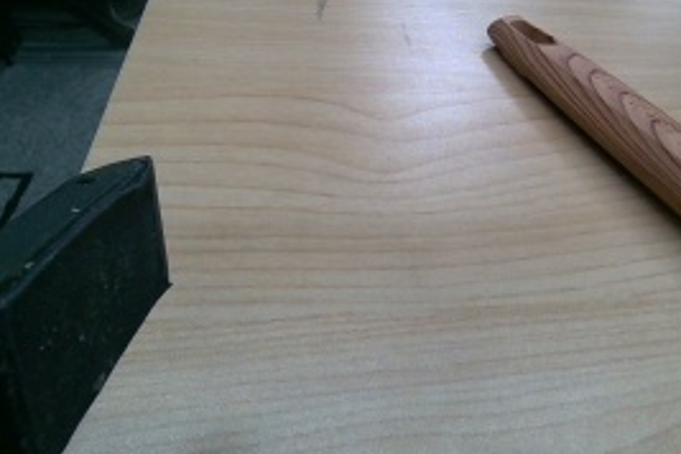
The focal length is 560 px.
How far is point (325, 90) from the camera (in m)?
0.195
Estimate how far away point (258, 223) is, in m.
0.151
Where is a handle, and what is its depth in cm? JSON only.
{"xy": [664, 154], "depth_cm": 15.9}
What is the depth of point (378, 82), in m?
0.201
